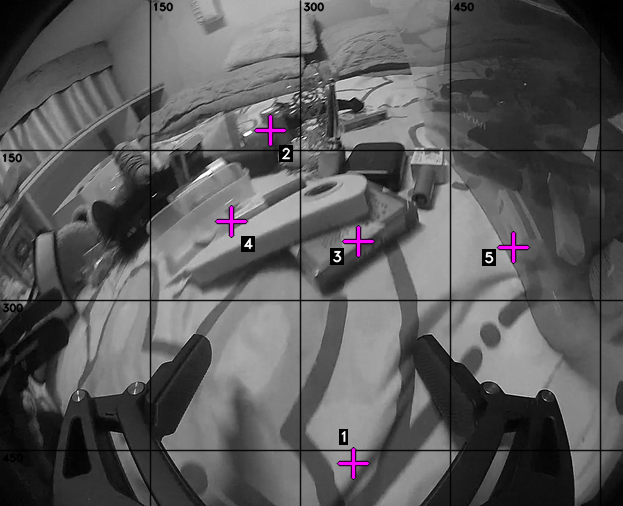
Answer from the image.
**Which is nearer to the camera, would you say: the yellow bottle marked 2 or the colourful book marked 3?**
the colourful book

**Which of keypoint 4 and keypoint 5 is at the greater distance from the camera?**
keypoint 4

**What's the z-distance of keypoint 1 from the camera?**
8.0 cm

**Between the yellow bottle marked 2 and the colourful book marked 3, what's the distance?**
26.8 cm

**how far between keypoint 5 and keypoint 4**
22.3 cm

